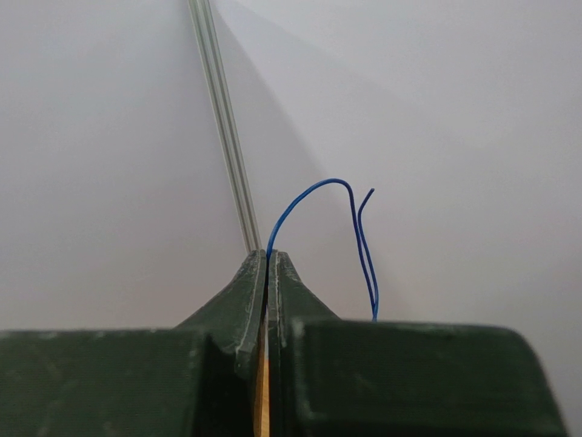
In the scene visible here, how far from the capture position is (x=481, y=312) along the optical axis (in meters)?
0.674

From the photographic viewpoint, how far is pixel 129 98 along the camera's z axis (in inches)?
30.46

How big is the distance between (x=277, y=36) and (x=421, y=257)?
0.493 m

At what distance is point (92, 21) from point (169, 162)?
0.998ft

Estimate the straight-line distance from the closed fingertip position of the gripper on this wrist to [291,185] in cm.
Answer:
72.7

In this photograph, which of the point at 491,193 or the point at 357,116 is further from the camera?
the point at 357,116

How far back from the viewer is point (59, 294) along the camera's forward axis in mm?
710

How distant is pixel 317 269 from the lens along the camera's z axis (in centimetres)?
91.5

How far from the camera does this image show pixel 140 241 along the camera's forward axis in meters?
0.814

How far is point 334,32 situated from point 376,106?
0.145m

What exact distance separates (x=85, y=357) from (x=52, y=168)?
78.4 centimetres

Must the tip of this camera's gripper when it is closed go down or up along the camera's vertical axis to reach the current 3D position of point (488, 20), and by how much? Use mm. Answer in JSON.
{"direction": "up", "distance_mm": 273}

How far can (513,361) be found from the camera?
34 millimetres

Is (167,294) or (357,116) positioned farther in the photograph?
(167,294)

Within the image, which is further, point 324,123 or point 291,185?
point 291,185

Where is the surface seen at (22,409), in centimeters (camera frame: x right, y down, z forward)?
(-2.1, 1.5, 2.9)

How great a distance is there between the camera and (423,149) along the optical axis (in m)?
0.637

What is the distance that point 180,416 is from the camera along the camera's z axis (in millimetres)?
32

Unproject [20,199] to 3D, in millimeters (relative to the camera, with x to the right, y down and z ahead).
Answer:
(-476, -33, 654)

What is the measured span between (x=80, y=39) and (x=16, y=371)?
0.845 m

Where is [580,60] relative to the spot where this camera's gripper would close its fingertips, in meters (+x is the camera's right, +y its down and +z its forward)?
(0.347, -0.200, 0.324)

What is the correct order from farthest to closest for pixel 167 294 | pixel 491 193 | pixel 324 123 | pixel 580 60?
pixel 167 294 > pixel 324 123 > pixel 491 193 > pixel 580 60

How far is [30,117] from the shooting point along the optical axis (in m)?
0.654

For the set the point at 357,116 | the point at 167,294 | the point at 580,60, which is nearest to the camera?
the point at 580,60

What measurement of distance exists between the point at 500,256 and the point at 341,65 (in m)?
0.403

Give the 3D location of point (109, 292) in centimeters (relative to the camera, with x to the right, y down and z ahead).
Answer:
(-37.2, 15.2, 77.6)

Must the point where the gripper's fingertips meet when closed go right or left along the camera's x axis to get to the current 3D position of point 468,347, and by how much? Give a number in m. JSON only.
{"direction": "right", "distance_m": 0.025}
